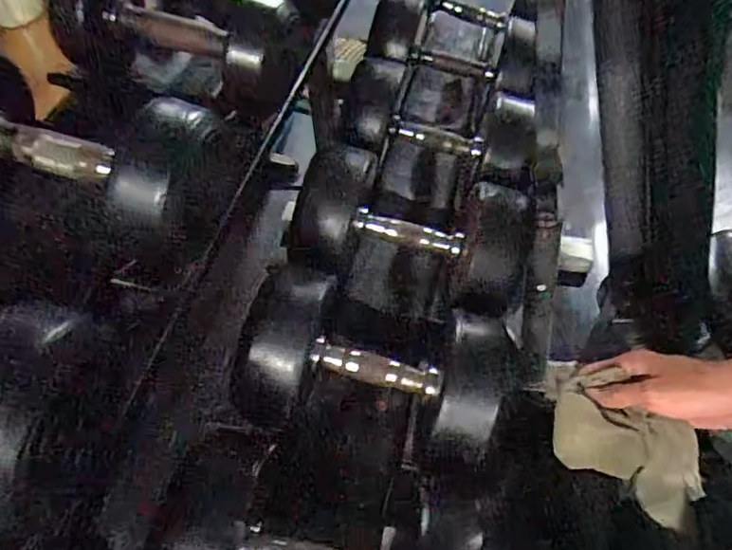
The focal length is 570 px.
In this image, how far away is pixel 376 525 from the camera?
682 millimetres

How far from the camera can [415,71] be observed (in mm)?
1093

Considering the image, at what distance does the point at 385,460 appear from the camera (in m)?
0.696

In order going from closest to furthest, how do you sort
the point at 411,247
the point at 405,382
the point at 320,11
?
the point at 405,382, the point at 411,247, the point at 320,11

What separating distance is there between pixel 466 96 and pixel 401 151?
300mm

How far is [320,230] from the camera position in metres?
0.754

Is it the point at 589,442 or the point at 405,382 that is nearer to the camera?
the point at 589,442

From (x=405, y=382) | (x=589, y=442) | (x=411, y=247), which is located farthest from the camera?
(x=411, y=247)

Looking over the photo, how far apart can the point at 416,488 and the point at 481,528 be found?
9.5 cm

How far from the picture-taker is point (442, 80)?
1115 millimetres

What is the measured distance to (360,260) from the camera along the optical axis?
77.1cm

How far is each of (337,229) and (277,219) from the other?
0.082 m

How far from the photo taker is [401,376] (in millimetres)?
648

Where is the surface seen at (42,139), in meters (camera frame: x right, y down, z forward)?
(-0.266, -0.111, 0.471)

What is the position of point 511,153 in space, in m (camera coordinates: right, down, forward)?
(0.216, -0.181, 0.851)

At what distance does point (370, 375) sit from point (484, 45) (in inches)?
40.39

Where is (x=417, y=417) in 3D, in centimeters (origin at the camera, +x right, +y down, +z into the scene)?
(6.4, 17.7, 71.0)

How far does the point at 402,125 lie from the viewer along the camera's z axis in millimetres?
915

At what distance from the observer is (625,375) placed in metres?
0.478

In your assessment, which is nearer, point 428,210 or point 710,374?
point 710,374

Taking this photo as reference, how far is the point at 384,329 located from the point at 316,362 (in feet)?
0.560

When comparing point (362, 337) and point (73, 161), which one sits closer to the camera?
point (73, 161)

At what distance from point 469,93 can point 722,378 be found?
2.756 ft
